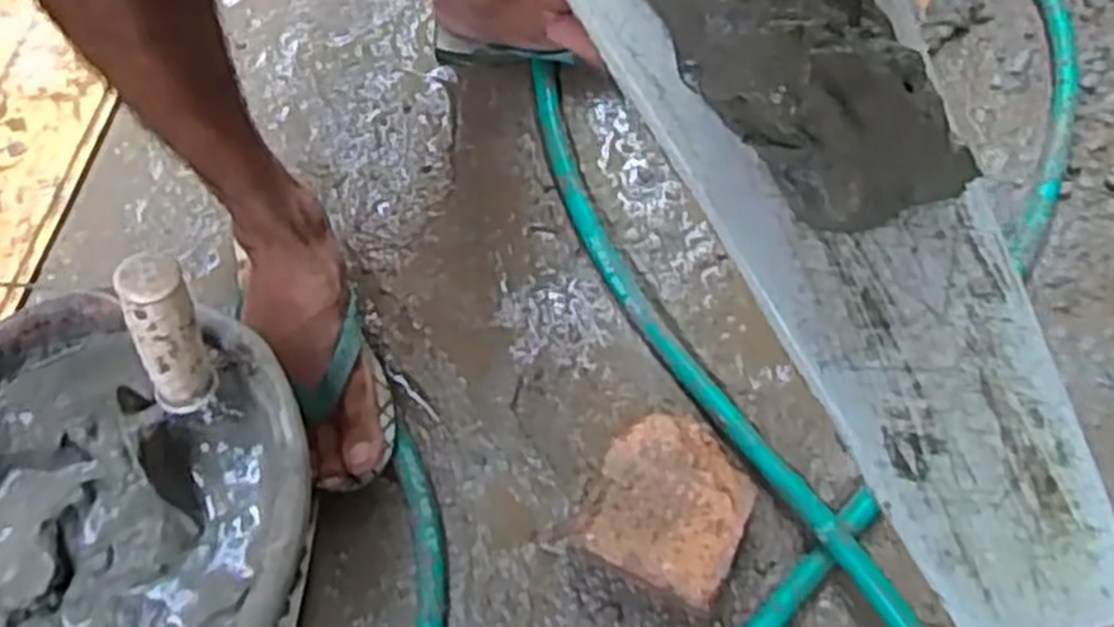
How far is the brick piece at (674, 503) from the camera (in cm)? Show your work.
Edges: (706, 426), (632, 593)
Real size: about 12.3 cm
Apparent size = sqrt((706 - 632)^2 + (593 - 426)^2) = 183 px
Focal length: about 950 px
Depth = focal length * real size / apparent size = 950 * 12.3 / 183 = 63.9 cm
